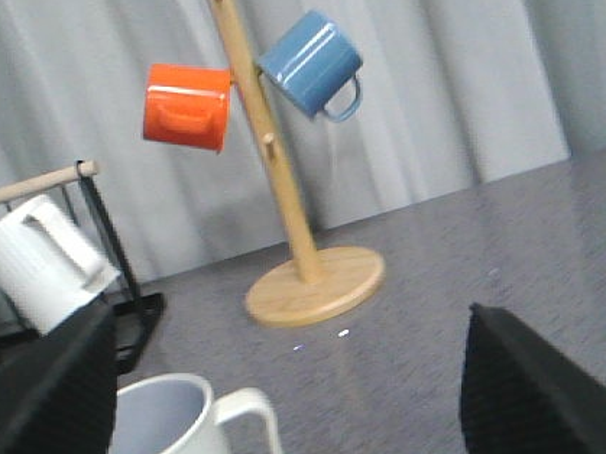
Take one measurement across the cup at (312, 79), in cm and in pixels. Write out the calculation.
Actual span ≈ 7.1 cm
Edge pixels: (292, 100), (350, 42)
Span in the image = √((350 − 292)² + (100 − 42)²) = 82 px
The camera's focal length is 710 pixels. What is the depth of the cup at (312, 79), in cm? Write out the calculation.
Distance from the camera = focal length × actual span / span in the image = 710 × 7.1 / 82 = 61.5 cm
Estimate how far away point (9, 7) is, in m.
0.745
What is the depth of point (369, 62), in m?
0.757
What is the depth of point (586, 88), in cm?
76.3
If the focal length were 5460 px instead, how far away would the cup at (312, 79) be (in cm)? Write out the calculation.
Distance from the camera = focal length × actual span / span in the image = 5460 × 7.1 / 82 = 472.8 cm
